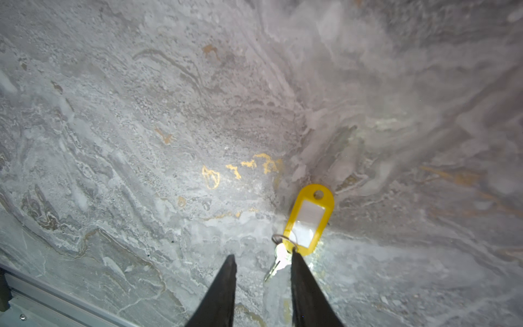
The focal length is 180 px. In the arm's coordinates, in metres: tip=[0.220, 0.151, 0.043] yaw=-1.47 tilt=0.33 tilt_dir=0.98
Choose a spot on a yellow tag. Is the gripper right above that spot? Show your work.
Yellow tag: at (313, 208)
Where the gripper would land: (273, 224)
Gap right in the image ≈ 0.025 m
Gap up in the image ≈ 0.017 m
Image right, in the arm's axes = (cos(yaw), sin(yaw)) = (cos(-1.47), sin(-1.47)) = (0.101, -0.995)
Image up, in the arm's axes = (-sin(yaw), cos(yaw)) = (0.995, 0.101)
Move = gap right × image right + gap up × image up = 0.025 × (0.101, -0.995) + 0.017 × (0.995, 0.101) = (0.019, -0.023) m
Goal = tip + move = (0.220, 0.151) + (0.019, -0.023) = (0.239, 0.128) m
Distance to move = √(0.019² + (-0.023)²) = 0.030 m
Lined up (within 0.02 m)? 0.030 ≥ 0.02, so no
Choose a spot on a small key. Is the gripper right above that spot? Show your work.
Small key: at (284, 257)
Where the gripper would land: (273, 224)
Gap right in the image ≈ 0.008 m
Gap up in the image ≈ -0.023 m
Image right, in the arm's axes = (cos(yaw), sin(yaw)) = (cos(-1.47), sin(-1.47)) = (0.101, -0.995)
Image up, in the arm's axes = (-sin(yaw), cos(yaw)) = (0.995, 0.101)
Move = gap right × image right + gap up × image up = 0.008 × (0.101, -0.995) + (-0.023) × (0.995, 0.101) = (-0.022, -0.010) m
Goal = tip + move = (0.220, 0.151) + (-0.022, -0.010) = (0.198, 0.141) m
Distance to move = √((-0.022)² + (-0.010)²) = 0.024 m
Lined up (within 0.02 m)? 0.024 ≥ 0.02, so no
